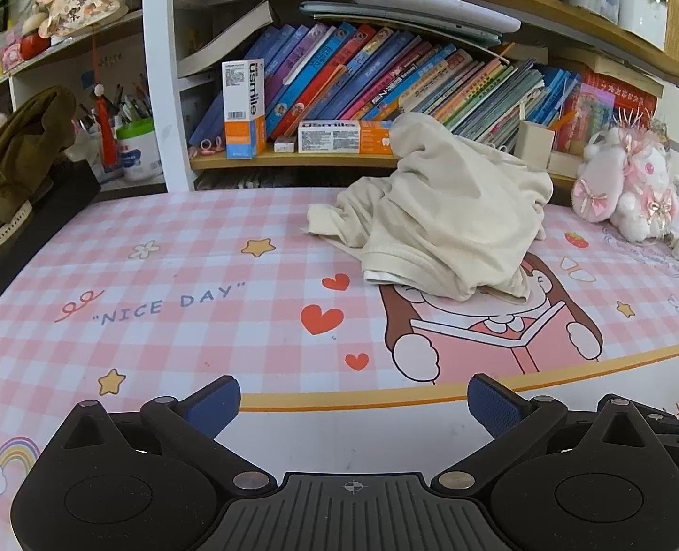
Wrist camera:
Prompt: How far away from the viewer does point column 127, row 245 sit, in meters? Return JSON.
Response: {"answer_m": 0.363}

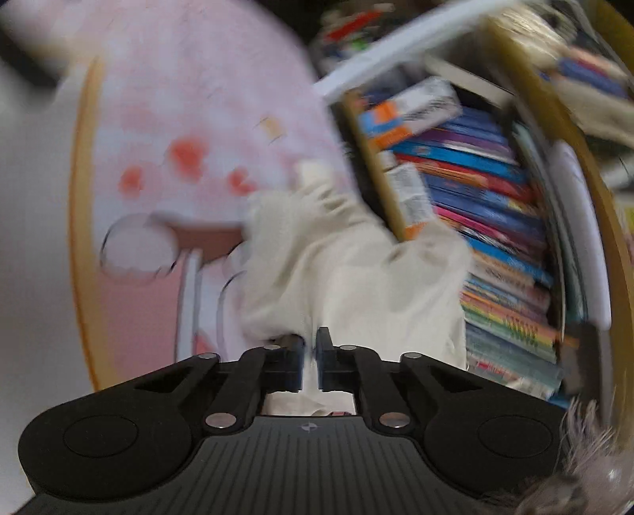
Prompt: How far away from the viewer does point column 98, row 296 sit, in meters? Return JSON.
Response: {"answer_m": 0.113}

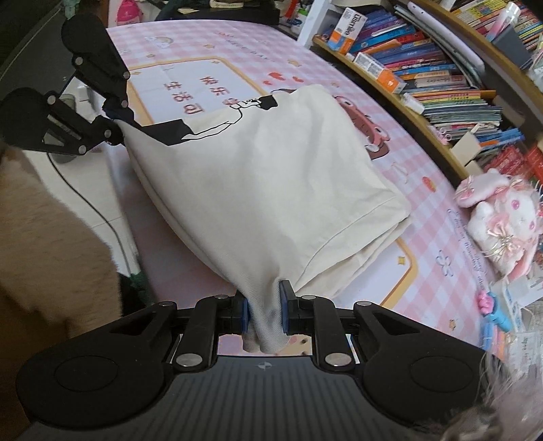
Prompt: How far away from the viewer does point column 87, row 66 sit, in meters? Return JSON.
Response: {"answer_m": 0.124}

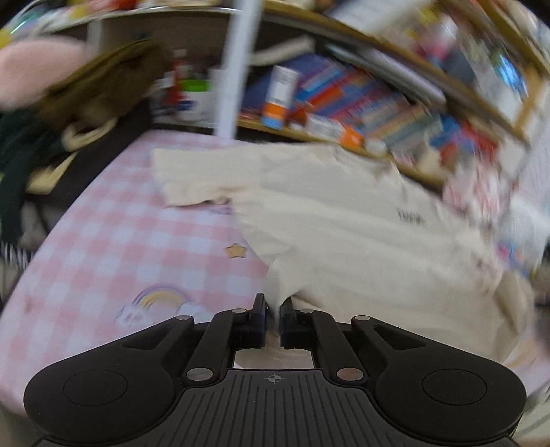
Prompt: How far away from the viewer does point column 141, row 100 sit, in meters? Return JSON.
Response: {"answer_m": 0.472}

